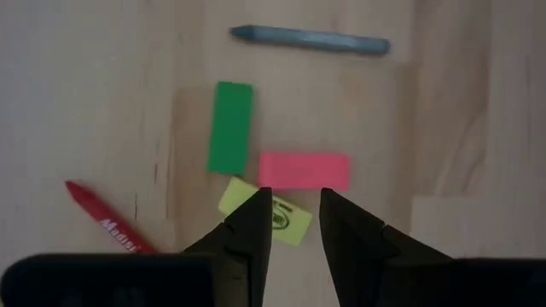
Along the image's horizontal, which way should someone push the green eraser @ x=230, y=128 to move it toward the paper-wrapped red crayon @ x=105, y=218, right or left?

Left

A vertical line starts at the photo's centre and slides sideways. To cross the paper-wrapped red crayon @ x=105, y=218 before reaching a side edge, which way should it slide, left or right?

Left

